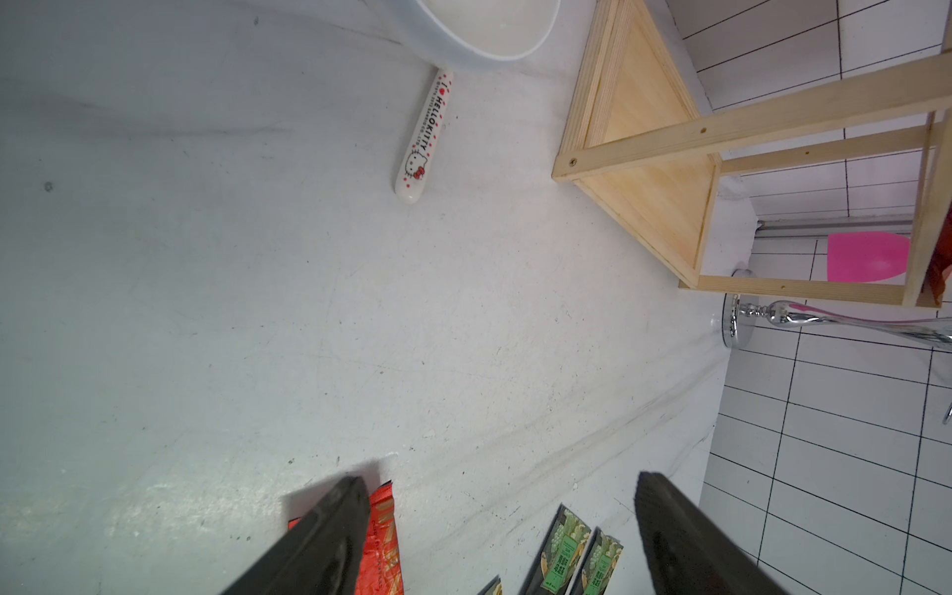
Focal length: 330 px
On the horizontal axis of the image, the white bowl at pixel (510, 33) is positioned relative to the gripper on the right.
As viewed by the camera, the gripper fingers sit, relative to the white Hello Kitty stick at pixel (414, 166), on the right.
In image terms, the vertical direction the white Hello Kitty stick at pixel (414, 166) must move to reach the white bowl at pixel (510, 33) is up.
